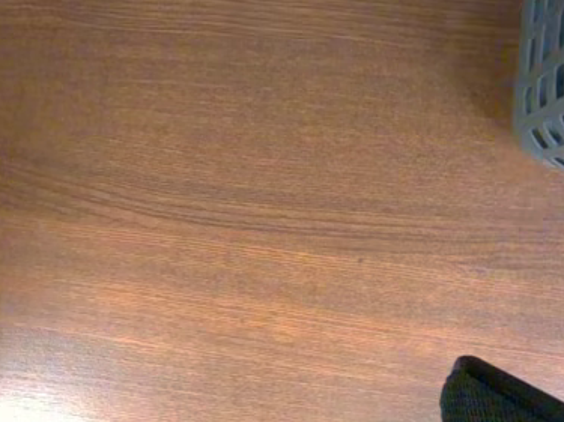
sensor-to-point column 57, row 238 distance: 0.407 meters.
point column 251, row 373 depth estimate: 0.405 meters.
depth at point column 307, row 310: 0.409 meters.
